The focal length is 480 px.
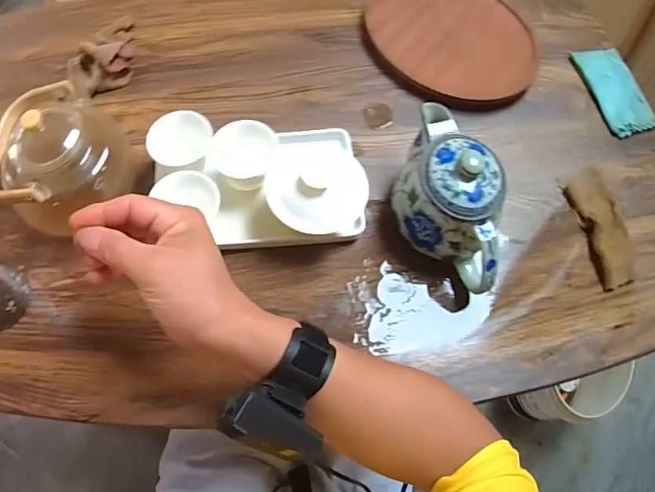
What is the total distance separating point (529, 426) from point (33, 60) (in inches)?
50.85

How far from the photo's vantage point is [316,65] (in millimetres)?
571

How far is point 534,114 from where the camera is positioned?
0.56 meters

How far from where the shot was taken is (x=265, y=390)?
1.015 feet

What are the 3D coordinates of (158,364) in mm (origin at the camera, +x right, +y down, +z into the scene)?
(-150, 114, 419)

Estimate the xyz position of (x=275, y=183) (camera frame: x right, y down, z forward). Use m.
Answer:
(-0.046, -0.056, 0.427)

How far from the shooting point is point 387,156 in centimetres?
51.6

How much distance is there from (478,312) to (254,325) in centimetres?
26.9

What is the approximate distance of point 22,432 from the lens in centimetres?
96.5

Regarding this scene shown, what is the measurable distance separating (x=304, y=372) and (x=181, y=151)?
9.95 inches

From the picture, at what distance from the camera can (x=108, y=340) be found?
1.379ft

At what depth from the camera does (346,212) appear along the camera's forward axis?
43.8 centimetres

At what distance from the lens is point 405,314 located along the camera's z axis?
0.47 metres

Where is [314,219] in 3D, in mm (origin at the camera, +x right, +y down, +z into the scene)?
(-12, -23, 428)

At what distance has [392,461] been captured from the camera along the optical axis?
335mm

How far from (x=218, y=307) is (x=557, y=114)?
1.659 ft
